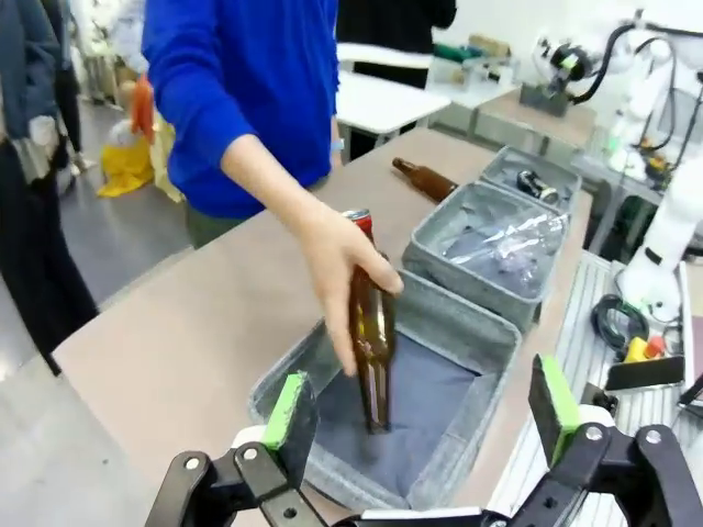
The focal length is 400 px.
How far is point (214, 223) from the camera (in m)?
0.836
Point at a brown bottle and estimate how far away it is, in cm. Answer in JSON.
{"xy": [375, 339], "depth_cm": 37.7}
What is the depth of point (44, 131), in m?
0.753
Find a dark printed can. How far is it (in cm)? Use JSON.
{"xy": [542, 187], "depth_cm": 90.8}
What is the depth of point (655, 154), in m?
1.663
